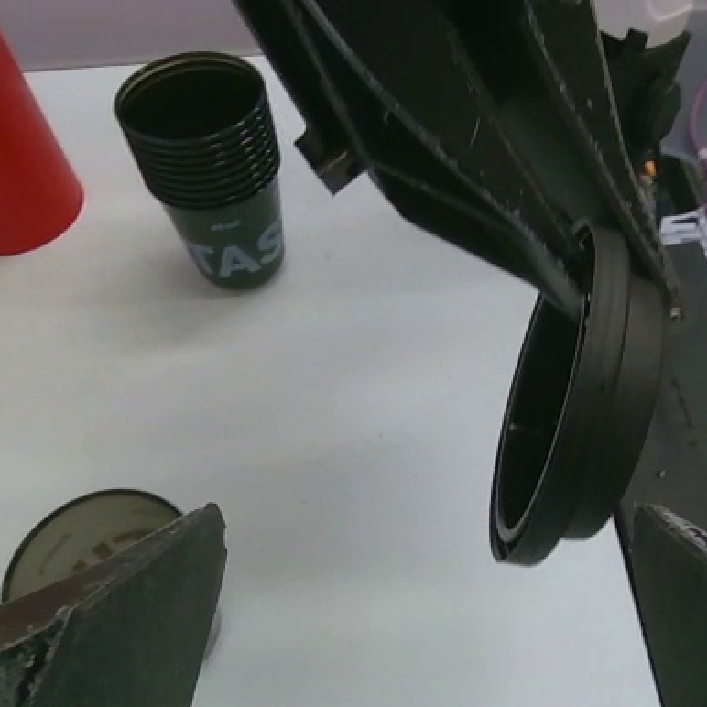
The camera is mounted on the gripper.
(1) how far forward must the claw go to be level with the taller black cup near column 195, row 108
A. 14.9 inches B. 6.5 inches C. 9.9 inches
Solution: A
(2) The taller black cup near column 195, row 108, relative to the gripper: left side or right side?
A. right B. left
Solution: B
